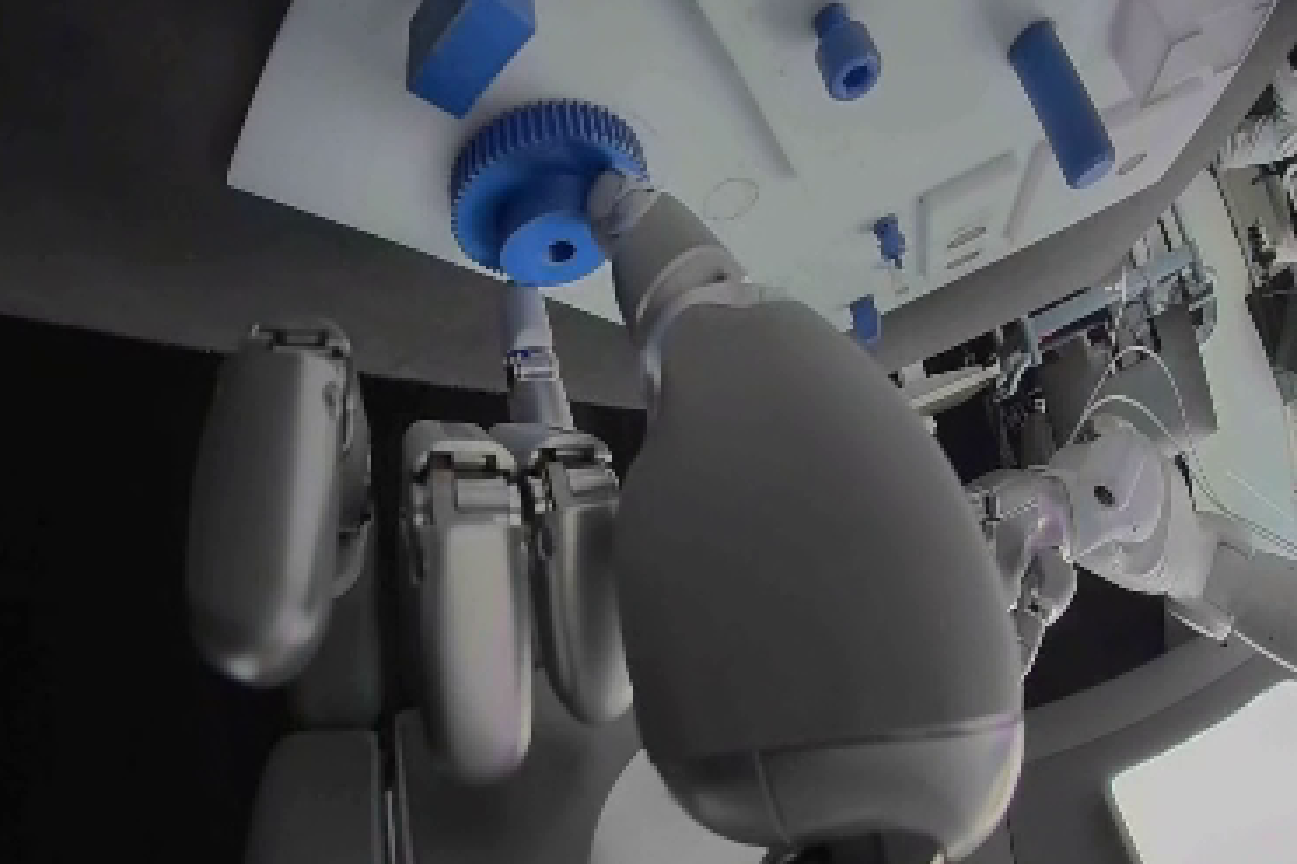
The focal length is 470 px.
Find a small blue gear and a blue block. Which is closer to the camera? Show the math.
Small blue gear: pixel (522, 187), depth ≈ 12.2 cm
Blue block: pixel (473, 12), depth ≈ 6.0 cm
Comparison: 6.0 < 12.2
Closer to the camera: blue block
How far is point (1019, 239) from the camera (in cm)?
25.6
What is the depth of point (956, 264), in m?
0.26
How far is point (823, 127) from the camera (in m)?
0.12
